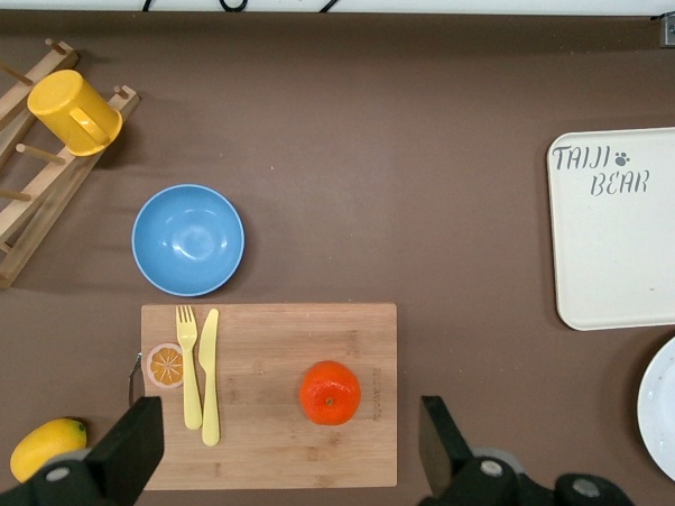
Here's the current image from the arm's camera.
State the up/down offset of the bowl located at <187, 231> from the gripper's pointing line in the gripper frame. Report lengths in centimeters.
Answer: Up by 4.1 cm.
Identify whether the bowl located at <187, 231> is left or right of the gripper in the image.
Answer: Left.
Approach-axis distance from fingertips to the bowl located at <187, 231>, please. Report lengths in centimeters.
Answer: About 39.3 cm.
